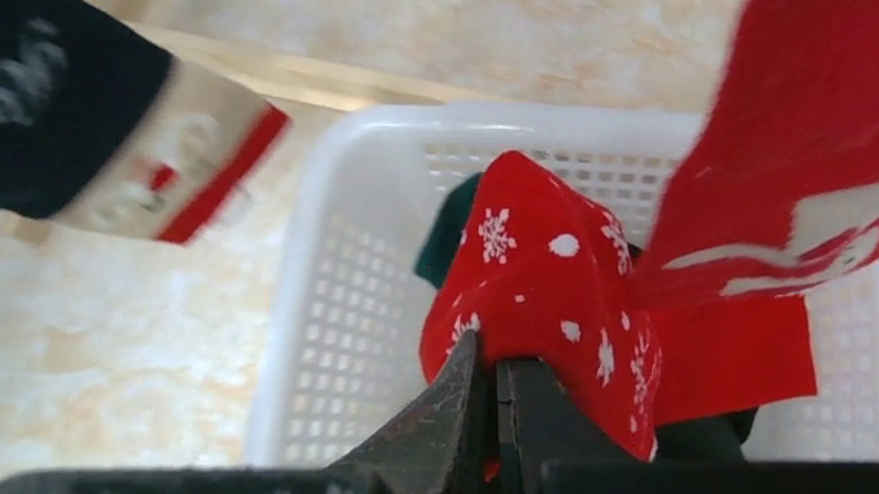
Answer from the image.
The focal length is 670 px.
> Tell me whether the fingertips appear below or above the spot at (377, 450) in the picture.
above
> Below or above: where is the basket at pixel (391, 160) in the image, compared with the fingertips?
above
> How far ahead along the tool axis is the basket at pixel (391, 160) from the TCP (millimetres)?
158
